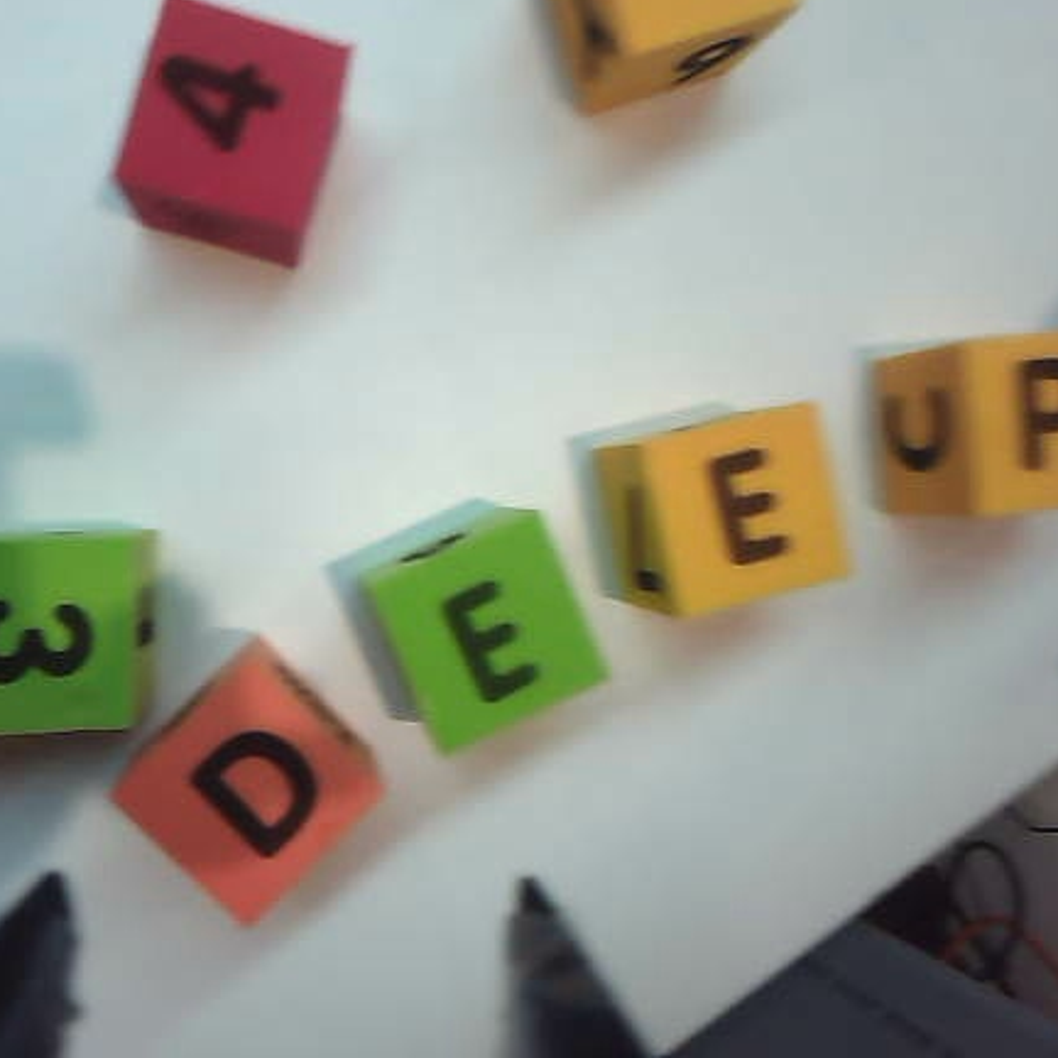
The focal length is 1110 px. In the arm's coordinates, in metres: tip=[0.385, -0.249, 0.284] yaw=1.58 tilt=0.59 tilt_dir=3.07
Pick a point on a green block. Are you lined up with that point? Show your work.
Green block: pixel (42, 618)
Where the gripper would land: (320, 665)
Error right in the picture: about -0.070 m
Error up in the picture: about 0.015 m
Picture right, in the arm's axes = (cos(yaw), sin(yaw)) = (cos(1.58), sin(1.58)) = (-0.009, 1.000)
Picture up, in the arm's axes = (-sin(yaw), cos(yaw)) = (-1.000, -0.009)
Move = error right * picture right + error up * picture up = -0.070 * (-0.009, 1.000) + 0.015 * (-1.000, -0.009) = (-0.014, -0.070) m
Target = tip + move = (0.385, -0.249) + (-0.014, -0.070) = (0.371, -0.319) m
Length of the move = sqrt((-0.014)^2 + (-0.070)^2) = 0.071 m
Lined up (within 0.02 m)? 0.071 >= 0.02, so no
